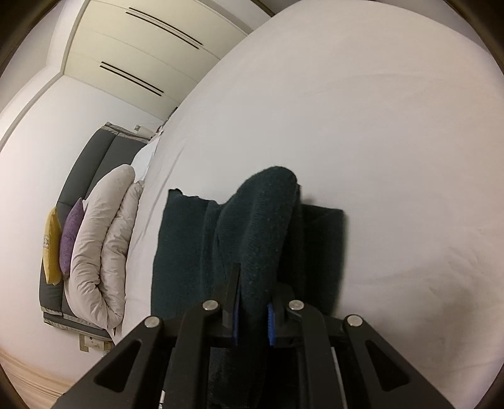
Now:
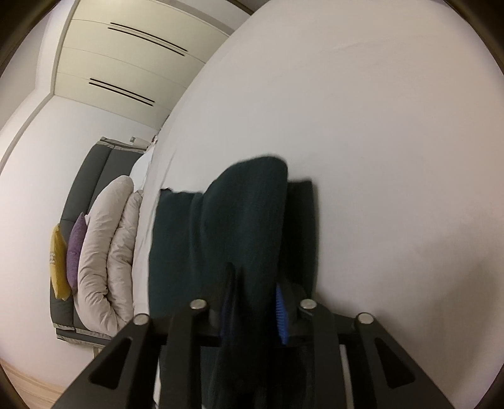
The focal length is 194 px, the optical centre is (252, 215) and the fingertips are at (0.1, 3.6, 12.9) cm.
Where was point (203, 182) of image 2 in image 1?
[214, 188]
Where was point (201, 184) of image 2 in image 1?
[212, 190]
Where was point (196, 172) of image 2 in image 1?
[205, 174]
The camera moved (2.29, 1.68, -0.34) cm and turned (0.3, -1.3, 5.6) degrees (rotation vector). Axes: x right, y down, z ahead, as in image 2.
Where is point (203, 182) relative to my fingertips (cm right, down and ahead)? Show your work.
In image 1: (214, 188)
Lens distortion: too large to triangulate
Estimated depth ≈ 30.4 cm
Right of the camera ≈ -7.9 cm
Down from the camera ≈ -5.4 cm
From the fingertips = (right, down, depth) − fingertips = (-7.9, -5.4, 30.4) − (0.1, 3.6, 12.9) = (-8.0, -9.0, 17.5) cm
Is that point where the fingertips would close? no
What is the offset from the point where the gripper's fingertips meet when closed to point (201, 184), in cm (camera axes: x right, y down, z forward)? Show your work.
In image 1: (212, 190)
Lens distortion: too large to triangulate
Estimated depth ≈ 30.7 cm
Right of the camera ≈ -8.2 cm
Down from the camera ≈ -5.1 cm
From the fingertips = (right, down, depth) − fingertips = (-8.2, -5.1, 30.7) − (0.1, 3.6, 12.9) = (-8.3, -8.7, 17.8) cm
Is that point where the fingertips would close? no
